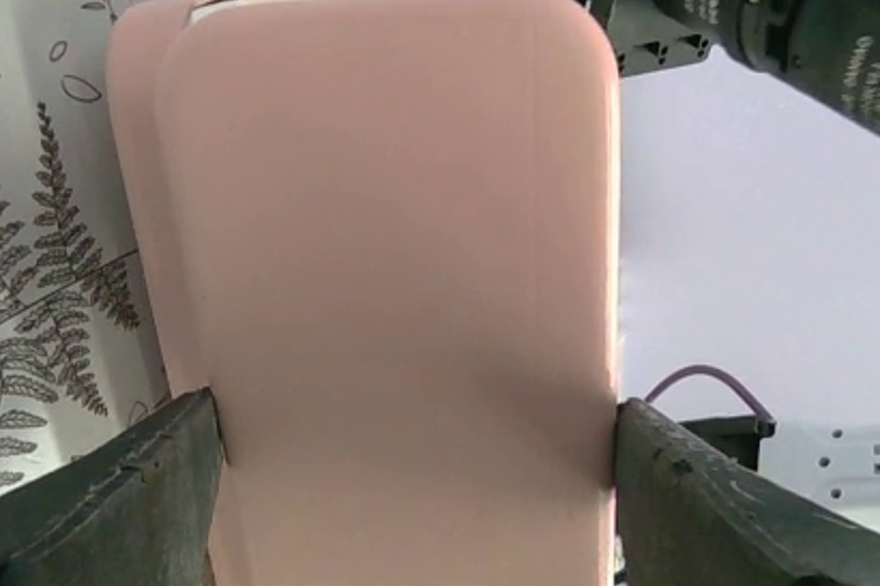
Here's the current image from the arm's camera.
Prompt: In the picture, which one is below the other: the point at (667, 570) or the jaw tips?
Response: The point at (667, 570).

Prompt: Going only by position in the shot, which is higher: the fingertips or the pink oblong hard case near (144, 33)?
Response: The pink oblong hard case near (144, 33).

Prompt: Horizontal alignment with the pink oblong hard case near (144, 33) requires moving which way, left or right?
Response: Left.

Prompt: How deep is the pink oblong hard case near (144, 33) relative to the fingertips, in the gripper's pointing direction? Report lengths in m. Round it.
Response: 0.05 m.

